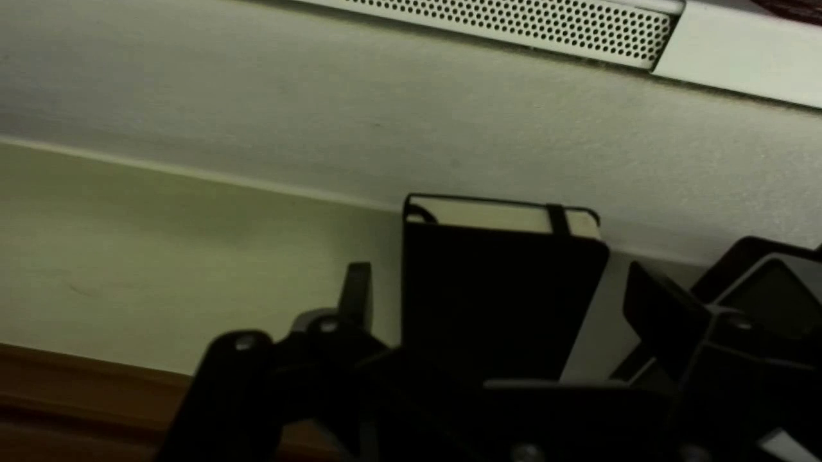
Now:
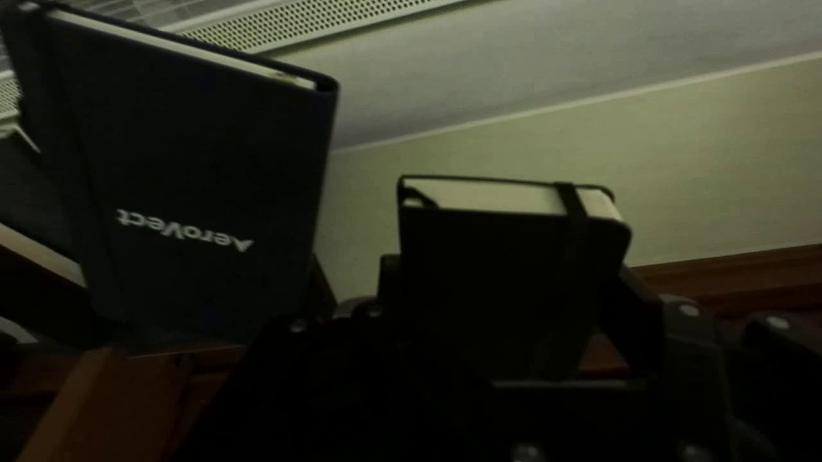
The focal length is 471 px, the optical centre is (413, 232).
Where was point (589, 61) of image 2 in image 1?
[280, 122]
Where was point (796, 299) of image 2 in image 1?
out of view
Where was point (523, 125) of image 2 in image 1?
[120, 173]
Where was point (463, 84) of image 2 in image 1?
[108, 82]
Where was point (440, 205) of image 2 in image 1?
moved
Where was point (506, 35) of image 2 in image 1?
[238, 47]
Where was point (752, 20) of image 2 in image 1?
[488, 150]
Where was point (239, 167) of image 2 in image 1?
out of view
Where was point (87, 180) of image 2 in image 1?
out of view
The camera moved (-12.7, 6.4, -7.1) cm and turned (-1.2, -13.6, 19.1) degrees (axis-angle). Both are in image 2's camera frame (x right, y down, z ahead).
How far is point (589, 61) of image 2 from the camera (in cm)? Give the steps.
Same point in image 1: (280, 122)
Lens distortion: small
Corrected for the turn = (280, 122) rotated by (1.2, 13.6, -19.1) degrees = (364, 146)
Disparity in x = 364 - 589 = -225 px
Pixels from centre = 364 - 413 = -49 px
Depth = (focal length · move right - pixels from centre · move ahead) / disparity = (471 · (-12.7) - (-49) · (-7.1)) / (-225) = (-5981.7 - 347.9) / (-225) = -6329.6 / (-225) = 28.1 cm
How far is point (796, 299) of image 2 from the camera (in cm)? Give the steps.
Same point in image 1: out of view, so can't triangulate
Estimated depth ≈ 31.8 cm
